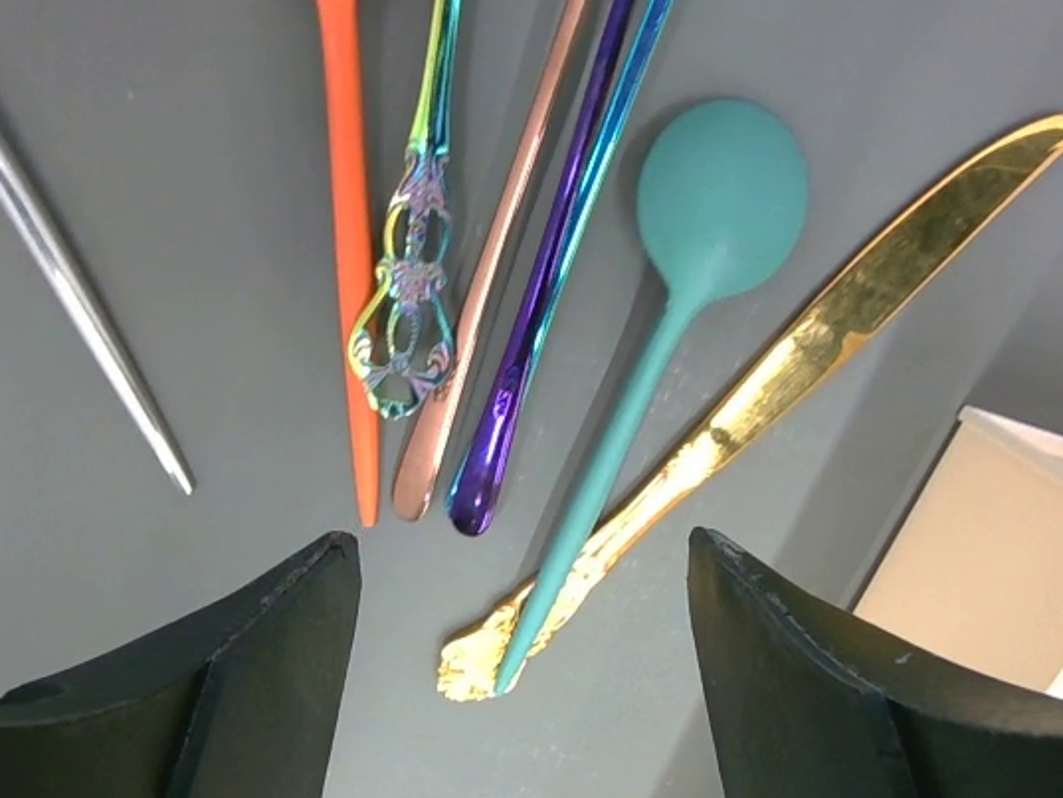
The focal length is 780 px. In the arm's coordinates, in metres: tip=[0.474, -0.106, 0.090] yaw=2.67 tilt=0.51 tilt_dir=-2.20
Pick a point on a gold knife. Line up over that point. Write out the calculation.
Gold knife: at (943, 220)
Spot straight below the gripper: (502, 440)
Error right in the picture: about 0.111 m
Error up in the picture: about 0.055 m
Picture right, in the arm's axes = (cos(yaw), sin(yaw)) = (cos(2.67), sin(2.67)) = (-0.891, 0.454)
Picture up, in the arm's axes = (-sin(yaw), cos(yaw)) = (-0.454, -0.891)
Move = error right * picture right + error up * picture up = 0.111 * (-0.891, 0.454) + 0.055 * (-0.454, -0.891) = (-0.124, 0.001) m
Target = tip + move = (0.474, -0.106) + (-0.124, 0.001) = (0.350, -0.105) m
Length of the move = sqrt((-0.124)^2 + 0.001^2) = 0.124 m
Lined up before the move (within 0.02 m)? 0.124 >= 0.02, so no
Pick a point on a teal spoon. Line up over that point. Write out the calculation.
Teal spoon: at (723, 191)
Spot straight below the gripper: (502, 440)
Error right in the picture: about 0.051 m
Error up in the picture: about 0.063 m
Picture right, in the arm's axes = (cos(yaw), sin(yaw)) = (cos(2.67), sin(2.67)) = (-0.891, 0.454)
Picture up, in the arm's axes = (-sin(yaw), cos(yaw)) = (-0.454, -0.891)
Move = error right * picture right + error up * picture up = 0.051 * (-0.891, 0.454) + 0.063 * (-0.454, -0.891) = (-0.074, -0.033) m
Target = tip + move = (0.474, -0.106) + (-0.074, -0.033) = (0.400, -0.139) m
Length of the move = sqrt((-0.074)^2 + (-0.033)^2) = 0.081 m
Lined up before the move (within 0.02 m)? 0.081 >= 0.02, so no
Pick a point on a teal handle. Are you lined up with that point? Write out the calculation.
Teal handle: at (590, 498)
Spot straight below the gripper: (502, 440)
Error right in the picture: about 0.024 m
Error up in the picture: about -0.016 m
Picture right, in the arm's axes = (cos(yaw), sin(yaw)) = (cos(2.67), sin(2.67)) = (-0.891, 0.454)
Picture up, in the arm's axes = (-sin(yaw), cos(yaw)) = (-0.454, -0.891)
Move = error right * picture right + error up * picture up = 0.024 * (-0.891, 0.454) + (-0.016) * (-0.454, -0.891) = (-0.014, 0.025) m
Target = tip + move = (0.474, -0.106) + (-0.014, 0.025) = (0.460, -0.081) m
Length of the move = sqrt((-0.014)^2 + 0.025^2) = 0.029 m
Lined up (within 0.02 m)? 0.029 >= 0.02, so no
